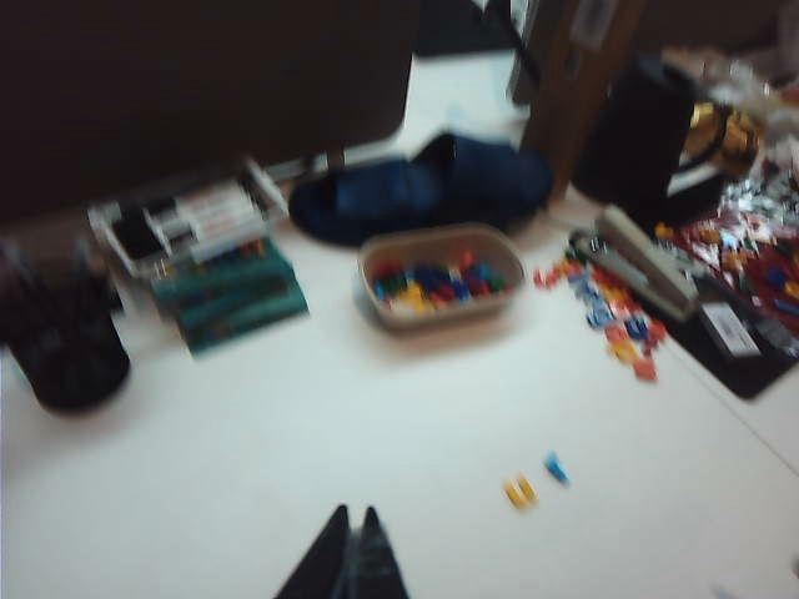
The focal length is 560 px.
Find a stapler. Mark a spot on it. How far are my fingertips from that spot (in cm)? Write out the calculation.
Where the fingertips would meet: pixel (354, 528), depth ~ 9.5 cm
Stapler: pixel (619, 248), depth ~ 71.8 cm
Ahead = object depth - fingertip depth = 71.8 - 9.5 = 62.3 cm
Right of the fingertips ~ 27.4 cm
Down from the fingertips ~ -10.4 cm
Distance = sqrt(ahead**2 + right**2 + down**2) = sqrt(62.3**2 + 27.4**2 + (-10.4)**2) = 68.8 cm
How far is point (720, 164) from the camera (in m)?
0.945
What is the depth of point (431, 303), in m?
0.648
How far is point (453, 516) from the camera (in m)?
0.499
